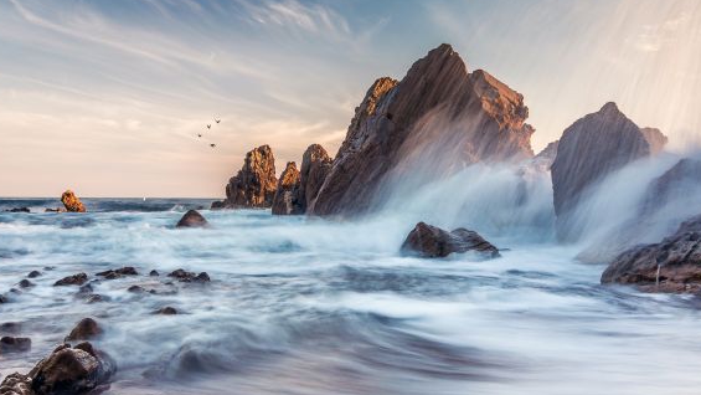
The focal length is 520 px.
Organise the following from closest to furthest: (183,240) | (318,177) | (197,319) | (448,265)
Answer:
(197,319) → (448,265) → (183,240) → (318,177)

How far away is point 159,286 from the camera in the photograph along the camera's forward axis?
9.43 metres

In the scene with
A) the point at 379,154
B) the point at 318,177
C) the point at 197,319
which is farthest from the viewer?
the point at 318,177

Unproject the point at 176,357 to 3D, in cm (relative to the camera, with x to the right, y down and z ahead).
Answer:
(-171, 158, 511)

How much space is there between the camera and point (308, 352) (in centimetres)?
589

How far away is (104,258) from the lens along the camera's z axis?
15.4 metres

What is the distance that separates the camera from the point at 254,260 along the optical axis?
16.3 meters

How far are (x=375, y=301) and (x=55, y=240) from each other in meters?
14.3

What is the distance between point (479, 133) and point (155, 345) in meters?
27.3

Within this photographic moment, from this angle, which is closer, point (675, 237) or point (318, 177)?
point (675, 237)

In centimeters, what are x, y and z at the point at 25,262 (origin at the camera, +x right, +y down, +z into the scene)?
(-860, 174, 1391)

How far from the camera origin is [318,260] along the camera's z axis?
16411 mm

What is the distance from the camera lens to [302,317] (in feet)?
24.6

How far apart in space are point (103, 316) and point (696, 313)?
336 inches

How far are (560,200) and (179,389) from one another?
55.8ft

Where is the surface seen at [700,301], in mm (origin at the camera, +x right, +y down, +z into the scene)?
(5712, 1691, 8337)

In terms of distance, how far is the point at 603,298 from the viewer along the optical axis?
934 cm

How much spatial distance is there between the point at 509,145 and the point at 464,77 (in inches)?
211

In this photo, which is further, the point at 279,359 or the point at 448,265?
the point at 448,265

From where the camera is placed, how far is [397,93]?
29.6m

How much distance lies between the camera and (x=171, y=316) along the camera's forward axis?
22.5 ft

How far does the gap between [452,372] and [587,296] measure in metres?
5.47

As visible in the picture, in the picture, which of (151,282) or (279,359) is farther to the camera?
(151,282)
